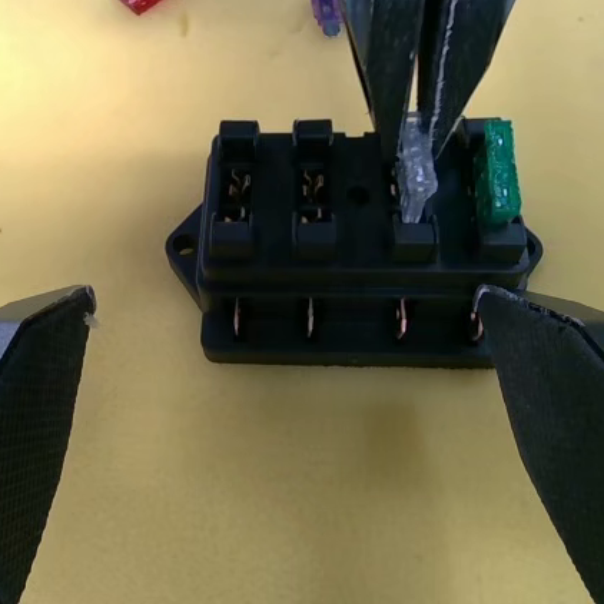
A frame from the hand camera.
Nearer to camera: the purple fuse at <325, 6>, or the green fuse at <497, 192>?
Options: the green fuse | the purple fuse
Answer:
the green fuse
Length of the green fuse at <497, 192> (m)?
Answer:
0.019 m
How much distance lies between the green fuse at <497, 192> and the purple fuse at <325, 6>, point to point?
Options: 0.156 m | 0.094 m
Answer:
0.094 m
